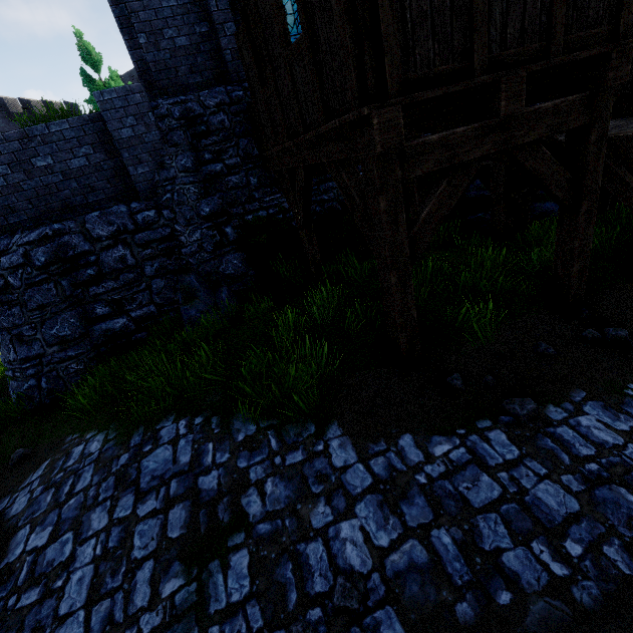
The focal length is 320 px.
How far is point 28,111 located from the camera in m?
31.6

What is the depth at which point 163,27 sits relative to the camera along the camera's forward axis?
299 inches

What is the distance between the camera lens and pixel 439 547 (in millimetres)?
2615

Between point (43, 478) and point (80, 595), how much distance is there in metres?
2.25

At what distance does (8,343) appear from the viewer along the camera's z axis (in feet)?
23.3

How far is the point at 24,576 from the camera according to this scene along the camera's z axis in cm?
324

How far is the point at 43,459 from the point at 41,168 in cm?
629

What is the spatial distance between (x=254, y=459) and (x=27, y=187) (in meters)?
8.25

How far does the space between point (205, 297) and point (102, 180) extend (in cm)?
373

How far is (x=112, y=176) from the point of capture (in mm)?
7648

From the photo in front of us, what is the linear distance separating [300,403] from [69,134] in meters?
8.05

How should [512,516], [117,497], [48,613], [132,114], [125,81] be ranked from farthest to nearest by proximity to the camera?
[125,81] > [132,114] > [117,497] > [48,613] > [512,516]

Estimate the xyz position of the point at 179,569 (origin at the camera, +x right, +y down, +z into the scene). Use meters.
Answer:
(-1.24, 2.28, 2.89)

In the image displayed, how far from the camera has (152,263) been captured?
25.7 ft

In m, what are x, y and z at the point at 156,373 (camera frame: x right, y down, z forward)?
(-2.87, 1.03, 5.76)

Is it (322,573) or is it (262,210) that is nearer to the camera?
(322,573)

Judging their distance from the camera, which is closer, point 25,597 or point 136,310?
point 25,597

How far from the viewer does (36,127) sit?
273 inches

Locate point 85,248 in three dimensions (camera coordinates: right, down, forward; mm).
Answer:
(-5274, -1551, 7320)

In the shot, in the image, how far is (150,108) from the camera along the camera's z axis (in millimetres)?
7438

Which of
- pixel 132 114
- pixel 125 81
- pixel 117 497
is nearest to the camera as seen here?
pixel 117 497

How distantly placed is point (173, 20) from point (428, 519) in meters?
10.9

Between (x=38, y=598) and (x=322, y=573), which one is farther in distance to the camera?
(x=38, y=598)
